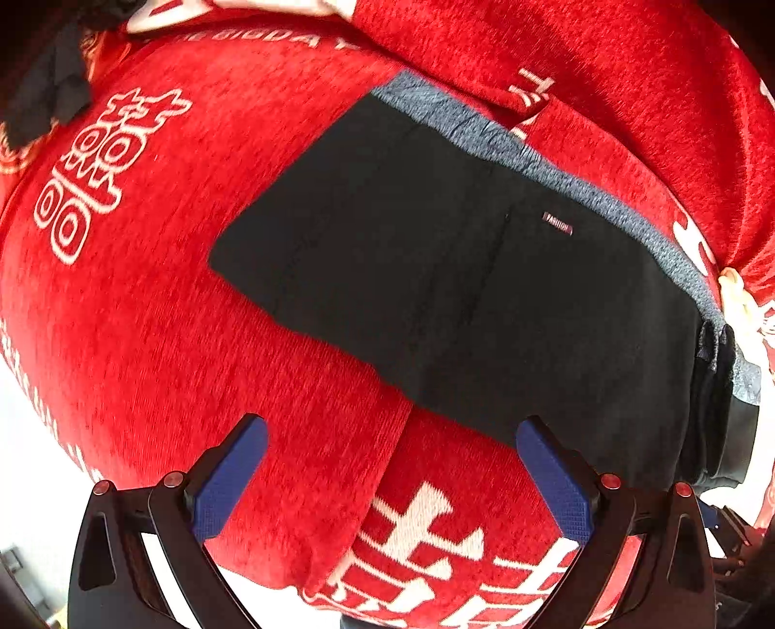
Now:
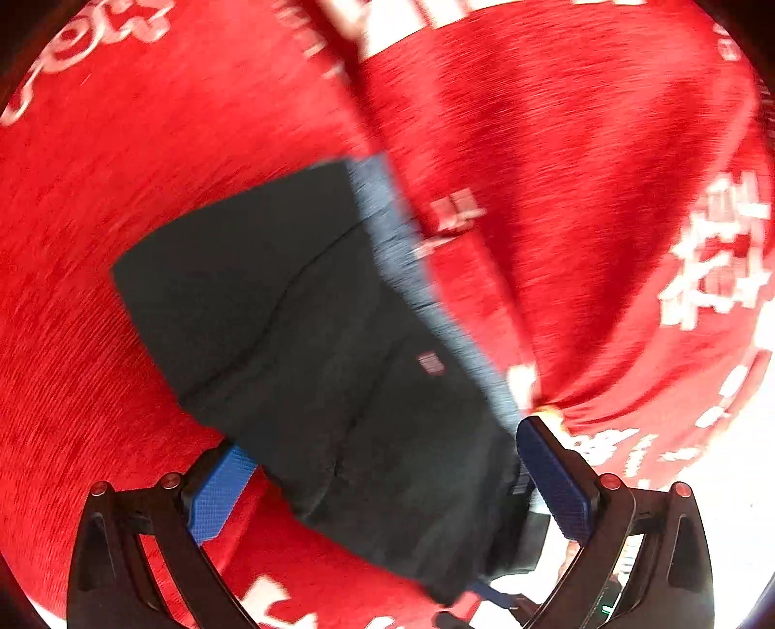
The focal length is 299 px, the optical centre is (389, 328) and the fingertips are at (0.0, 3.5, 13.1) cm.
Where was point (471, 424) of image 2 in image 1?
[632, 278]
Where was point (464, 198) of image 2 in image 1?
[527, 77]
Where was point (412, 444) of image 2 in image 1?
[559, 313]
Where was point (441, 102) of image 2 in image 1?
[437, 11]
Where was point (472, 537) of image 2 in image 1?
[665, 428]
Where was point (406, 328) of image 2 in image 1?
[517, 192]
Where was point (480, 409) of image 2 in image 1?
[640, 261]
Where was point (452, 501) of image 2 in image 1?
[628, 379]
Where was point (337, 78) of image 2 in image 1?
[348, 48]
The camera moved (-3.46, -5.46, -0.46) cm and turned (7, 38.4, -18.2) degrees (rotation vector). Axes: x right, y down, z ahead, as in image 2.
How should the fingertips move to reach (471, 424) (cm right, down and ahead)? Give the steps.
Match in image 1: (632, 278)
Lens distortion: too large to triangulate
Depth by eye ≈ 23.5 cm
Right of the camera ≈ 6.9 cm
Down from the camera ≈ 8.0 cm
Offset = (right, down, depth) − fingertips = (6.9, 8.0, 23.5) − (0.0, 3.5, 13.1) = (6.9, 4.5, 10.4) cm
Between the fingers? no
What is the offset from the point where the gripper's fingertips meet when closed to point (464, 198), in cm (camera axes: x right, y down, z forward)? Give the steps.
Match in image 1: (527, 77)
Lens distortion: too large to triangulate
Depth by eye ≈ 27.0 cm
Right of the camera ≈ 7.5 cm
Down from the camera ≈ -12.9 cm
Offset = (right, down, depth) − fingertips = (7.5, -12.9, 27.0) − (0.0, 3.5, 13.1) = (7.5, -16.4, 13.9) cm
Between the fingers? no
